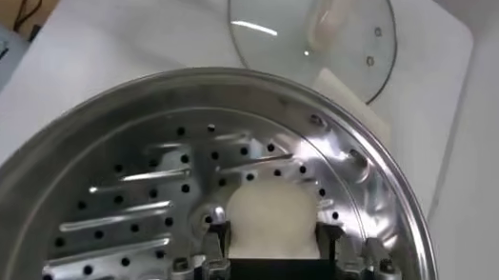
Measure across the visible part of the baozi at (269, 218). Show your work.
Actual size ≈ 6.4 cm
Edge pixels: (231, 220), (316, 217)
Size in the image = √((316 - 231)² + (220 - 217)²) = 85 px
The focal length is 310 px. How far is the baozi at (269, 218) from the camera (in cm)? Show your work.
Depth = focal length · actual size / size in the image = 310 · 6.4 / 85 = 23.3 cm
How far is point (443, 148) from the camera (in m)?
0.52
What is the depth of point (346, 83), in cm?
47.0
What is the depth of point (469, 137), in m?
0.50
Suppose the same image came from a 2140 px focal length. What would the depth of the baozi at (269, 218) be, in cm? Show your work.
Depth = focal length · actual size / size in the image = 2140 · 6.4 / 85 = 161.1 cm
